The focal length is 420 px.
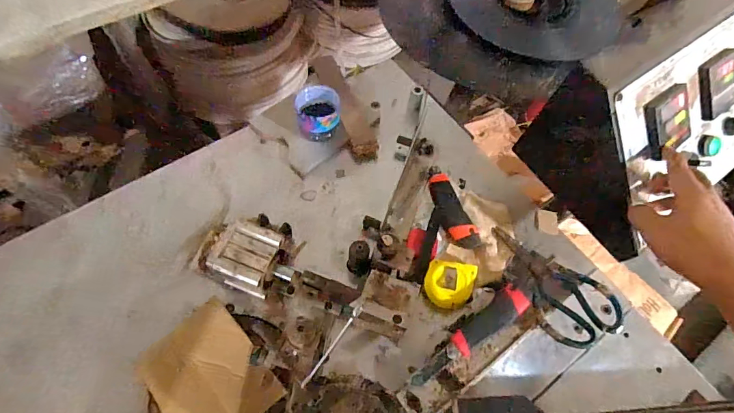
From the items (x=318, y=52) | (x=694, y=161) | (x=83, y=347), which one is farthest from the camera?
(x=318, y=52)

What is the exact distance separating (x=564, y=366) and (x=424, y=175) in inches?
14.33

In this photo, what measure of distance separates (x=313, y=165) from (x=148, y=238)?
0.299 meters

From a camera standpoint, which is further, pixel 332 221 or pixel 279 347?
pixel 332 221

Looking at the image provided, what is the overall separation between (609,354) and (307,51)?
4.842 feet

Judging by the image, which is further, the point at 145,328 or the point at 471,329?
the point at 145,328

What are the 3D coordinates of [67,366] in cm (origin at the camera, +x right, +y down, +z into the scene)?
(-42.7, 22.7, 59.5)

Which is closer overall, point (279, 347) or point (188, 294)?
point (279, 347)

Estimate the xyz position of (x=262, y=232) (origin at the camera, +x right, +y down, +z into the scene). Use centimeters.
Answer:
(-14.7, 3.6, 58.9)

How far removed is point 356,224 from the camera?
0.707 m

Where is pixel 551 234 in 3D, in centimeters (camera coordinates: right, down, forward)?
(30.7, 4.7, 69.3)

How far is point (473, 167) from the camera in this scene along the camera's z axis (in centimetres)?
75.8

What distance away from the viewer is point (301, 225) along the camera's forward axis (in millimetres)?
681

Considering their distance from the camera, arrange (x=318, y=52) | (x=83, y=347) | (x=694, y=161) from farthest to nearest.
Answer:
(x=318, y=52) > (x=83, y=347) > (x=694, y=161)

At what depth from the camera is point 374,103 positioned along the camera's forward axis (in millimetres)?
809

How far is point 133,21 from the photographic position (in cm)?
123.7

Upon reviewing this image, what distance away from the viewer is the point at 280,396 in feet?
1.794

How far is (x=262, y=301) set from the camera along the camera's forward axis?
2.030 feet

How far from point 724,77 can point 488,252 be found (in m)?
0.382

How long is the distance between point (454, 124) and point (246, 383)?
56.7cm

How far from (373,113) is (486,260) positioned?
34.5cm

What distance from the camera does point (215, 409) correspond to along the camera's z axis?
1.789 feet

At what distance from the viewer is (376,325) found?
597 mm
